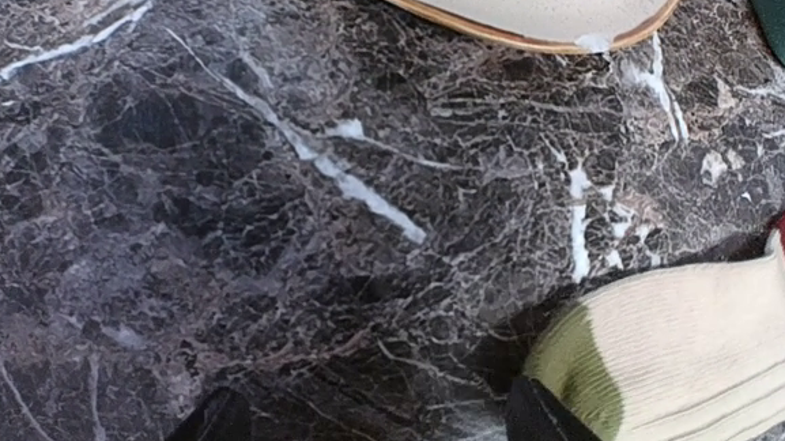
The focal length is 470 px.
(1) Suppose someone nudged the cream sock at [680, 362] farther from the gripper. In the camera's view, would it shift left or right?
Solution: right
(2) From the camera's view, if the gripper moved a little leftward, would the space between it and the cream sock at [680, 362] get smaller or larger?
Solution: larger
